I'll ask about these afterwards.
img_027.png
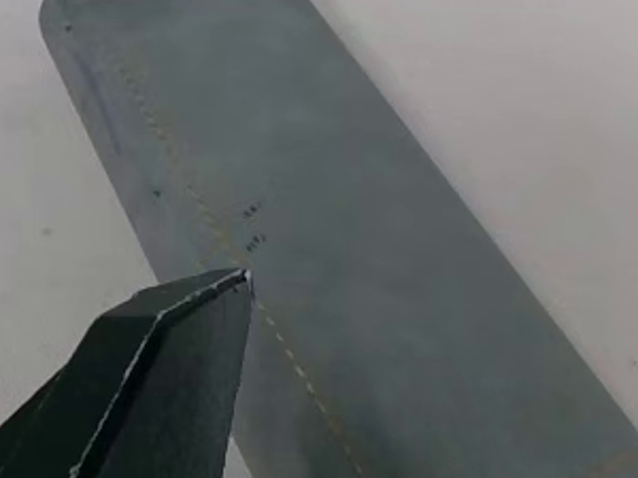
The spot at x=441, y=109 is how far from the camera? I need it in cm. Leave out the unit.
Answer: 13.8
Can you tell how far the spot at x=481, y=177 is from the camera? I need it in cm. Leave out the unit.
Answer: 12.9
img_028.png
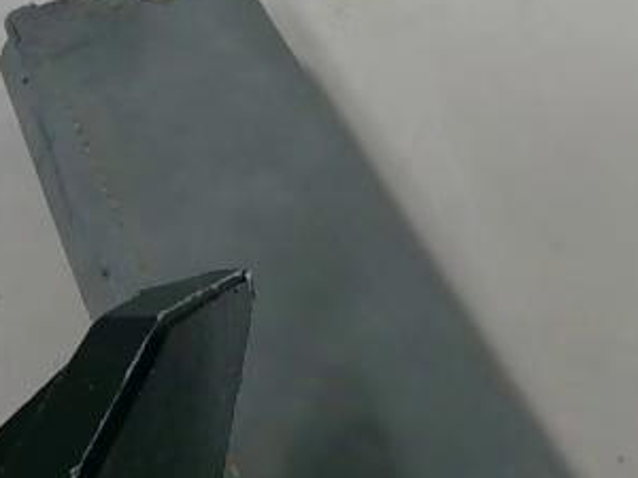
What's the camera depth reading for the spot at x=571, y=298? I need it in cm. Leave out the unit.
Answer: 11.7
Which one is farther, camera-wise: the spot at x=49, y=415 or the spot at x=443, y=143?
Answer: spot at x=443, y=143
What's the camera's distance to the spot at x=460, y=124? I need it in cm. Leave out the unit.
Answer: 14.2
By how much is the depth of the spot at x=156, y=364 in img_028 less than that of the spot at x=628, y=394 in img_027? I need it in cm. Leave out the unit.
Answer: 3.0
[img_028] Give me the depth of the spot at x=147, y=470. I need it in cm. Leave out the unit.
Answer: 6.8
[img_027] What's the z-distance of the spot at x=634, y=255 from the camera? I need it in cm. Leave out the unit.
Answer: 11.9
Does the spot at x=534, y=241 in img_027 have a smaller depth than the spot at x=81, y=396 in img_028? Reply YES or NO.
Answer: NO
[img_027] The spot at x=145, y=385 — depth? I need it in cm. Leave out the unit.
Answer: 6.2
